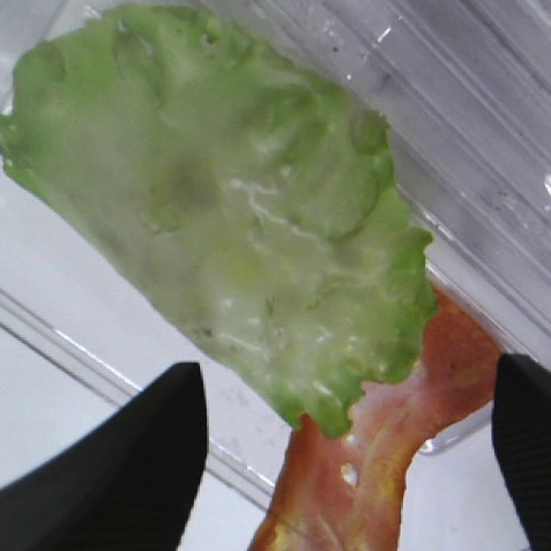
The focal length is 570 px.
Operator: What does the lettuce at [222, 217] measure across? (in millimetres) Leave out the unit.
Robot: 68
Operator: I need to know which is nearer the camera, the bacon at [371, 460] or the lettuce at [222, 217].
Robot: lettuce
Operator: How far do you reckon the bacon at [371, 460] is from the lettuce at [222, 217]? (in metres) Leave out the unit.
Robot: 0.094
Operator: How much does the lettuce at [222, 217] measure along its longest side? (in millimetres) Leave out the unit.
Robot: 106
